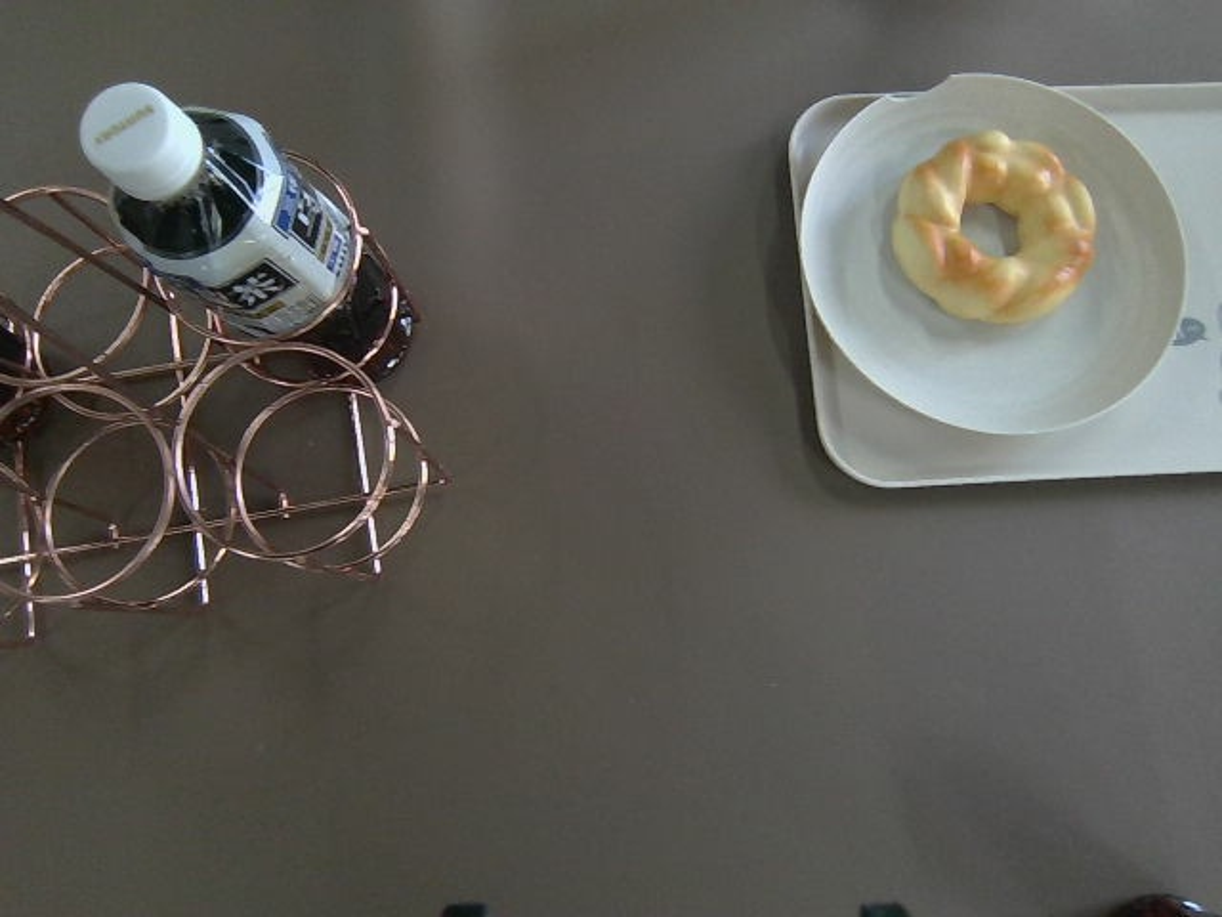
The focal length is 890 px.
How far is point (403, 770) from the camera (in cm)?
43.1
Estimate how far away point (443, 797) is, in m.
0.429
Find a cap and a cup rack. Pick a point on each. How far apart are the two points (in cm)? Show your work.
Cap: pixel (142, 142), depth ≈ 26.2 cm
Cup rack: pixel (107, 543), depth ≈ 45.2 cm
Difference across the image ≈ 18.0 cm
Depth difference = 45.2 - 26.2 = 19.0 cm
Straight-line distance = sqrt(difference across the image^2 + depth difference^2) = sqrt(18.0^2 + 19.0^2) = 26.2 cm
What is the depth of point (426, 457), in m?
0.454
